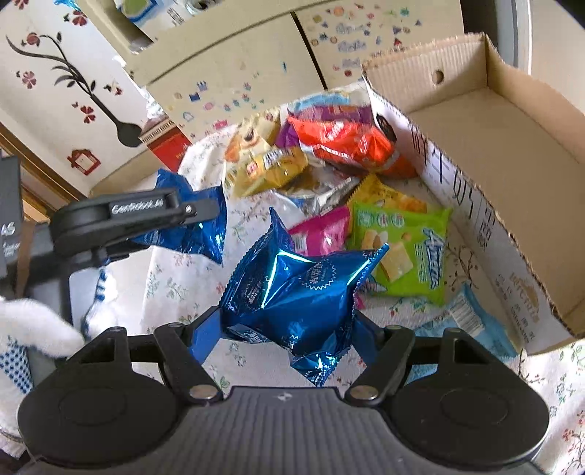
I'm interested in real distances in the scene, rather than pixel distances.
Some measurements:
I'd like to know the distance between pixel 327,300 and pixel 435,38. Just about 456 mm.
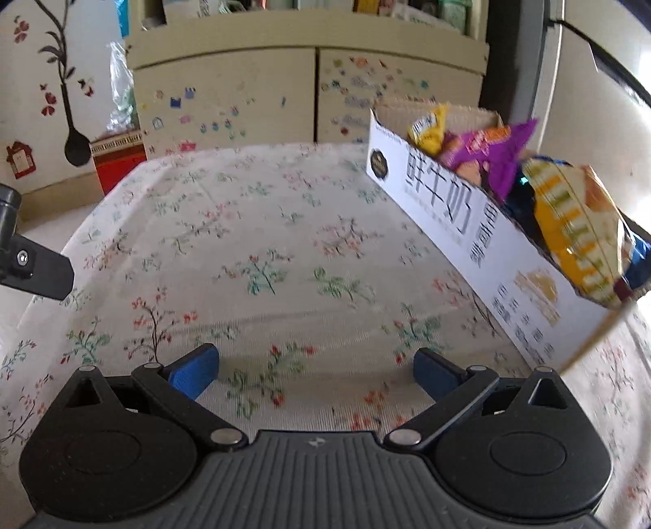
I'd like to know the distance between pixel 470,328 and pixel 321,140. Just about 362 mm.
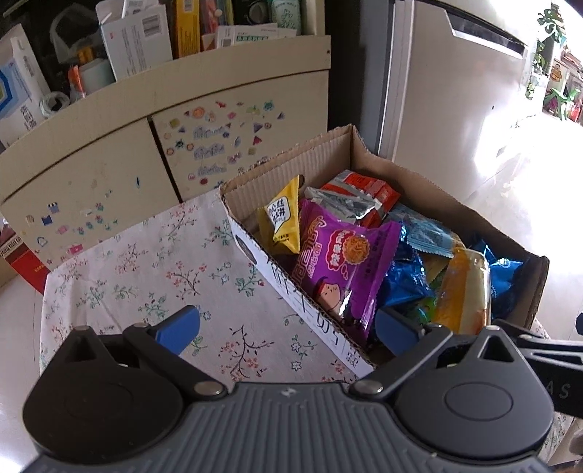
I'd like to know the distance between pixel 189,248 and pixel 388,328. Just about 278 mm.
